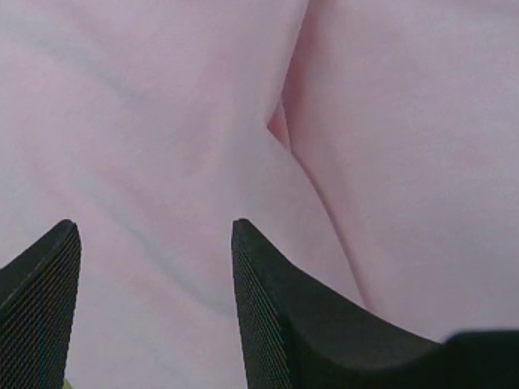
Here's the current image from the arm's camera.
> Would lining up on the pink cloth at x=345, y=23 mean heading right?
Yes
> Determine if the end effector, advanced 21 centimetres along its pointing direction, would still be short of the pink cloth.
No
